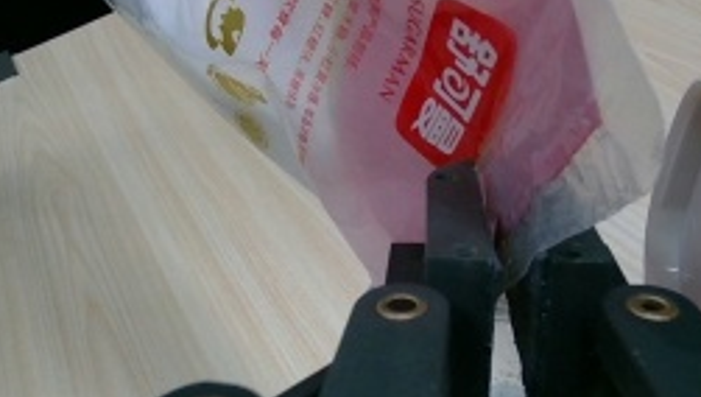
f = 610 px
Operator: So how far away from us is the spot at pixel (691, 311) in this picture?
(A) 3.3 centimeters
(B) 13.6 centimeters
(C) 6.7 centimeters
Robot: (C)
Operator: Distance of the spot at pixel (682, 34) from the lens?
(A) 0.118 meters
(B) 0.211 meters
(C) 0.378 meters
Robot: (C)
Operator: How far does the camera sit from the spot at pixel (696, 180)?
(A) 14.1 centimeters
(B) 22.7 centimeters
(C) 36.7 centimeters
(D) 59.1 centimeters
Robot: (A)
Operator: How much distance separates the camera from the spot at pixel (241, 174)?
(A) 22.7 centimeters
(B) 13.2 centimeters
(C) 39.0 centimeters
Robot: (C)
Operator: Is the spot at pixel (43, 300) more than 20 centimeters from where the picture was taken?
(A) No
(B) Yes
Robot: (B)
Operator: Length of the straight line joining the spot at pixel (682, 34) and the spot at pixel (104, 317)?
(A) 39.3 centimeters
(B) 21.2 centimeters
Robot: (A)
